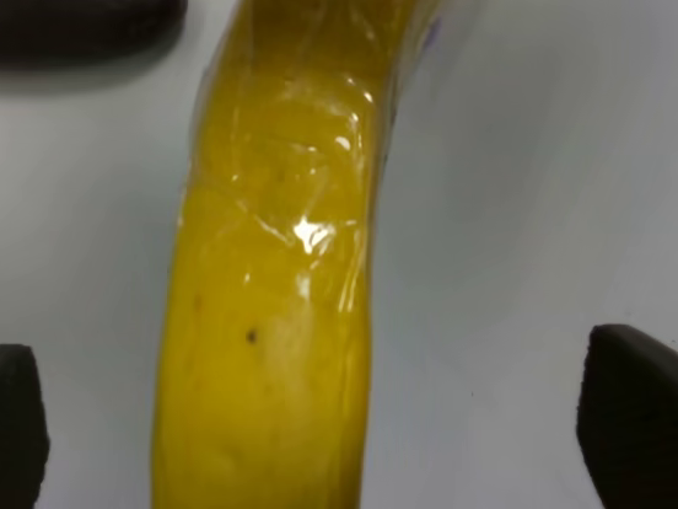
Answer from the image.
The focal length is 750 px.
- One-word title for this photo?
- Banana
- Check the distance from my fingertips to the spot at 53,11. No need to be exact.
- 24 cm.
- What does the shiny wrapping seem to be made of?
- Clear plastic
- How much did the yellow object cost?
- I can't tell its price from the photo.
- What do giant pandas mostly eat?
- Bamboo
